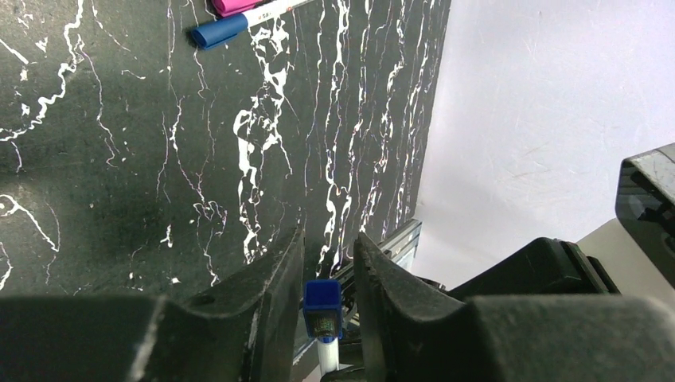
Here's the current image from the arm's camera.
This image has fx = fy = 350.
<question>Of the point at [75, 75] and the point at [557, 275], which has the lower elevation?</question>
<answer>point at [75, 75]</answer>
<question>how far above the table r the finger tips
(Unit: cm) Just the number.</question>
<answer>12.4</answer>
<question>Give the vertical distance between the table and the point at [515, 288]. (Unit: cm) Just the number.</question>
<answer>20.0</answer>
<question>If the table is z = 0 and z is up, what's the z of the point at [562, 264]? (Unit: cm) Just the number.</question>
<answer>21.4</answer>
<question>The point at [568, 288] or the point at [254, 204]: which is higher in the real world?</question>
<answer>point at [568, 288]</answer>
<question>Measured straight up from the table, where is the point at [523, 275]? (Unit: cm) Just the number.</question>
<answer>20.1</answer>
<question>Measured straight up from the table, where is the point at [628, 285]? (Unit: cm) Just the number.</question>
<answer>23.9</answer>
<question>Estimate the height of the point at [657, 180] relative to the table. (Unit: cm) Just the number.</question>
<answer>23.1</answer>
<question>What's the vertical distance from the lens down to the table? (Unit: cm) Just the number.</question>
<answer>19.2</answer>
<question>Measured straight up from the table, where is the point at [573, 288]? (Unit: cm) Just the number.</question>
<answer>22.0</answer>
